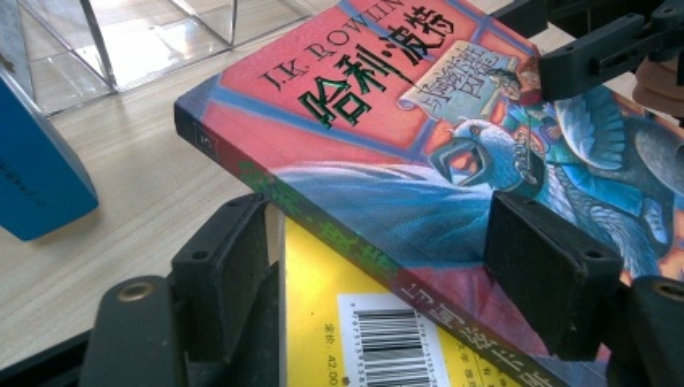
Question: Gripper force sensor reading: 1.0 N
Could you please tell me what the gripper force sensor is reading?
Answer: It reads 1.0 N.

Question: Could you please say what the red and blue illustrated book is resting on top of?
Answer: It is resting on top of a yellow book.

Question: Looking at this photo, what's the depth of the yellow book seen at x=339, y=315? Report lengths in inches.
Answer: 3.8 inches

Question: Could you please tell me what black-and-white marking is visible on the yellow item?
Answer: There is a barcode printed on a white patch.

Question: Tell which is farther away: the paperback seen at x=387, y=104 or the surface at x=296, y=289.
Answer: the paperback seen at x=387, y=104

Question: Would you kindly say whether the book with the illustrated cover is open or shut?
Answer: The illustrated book is shut.

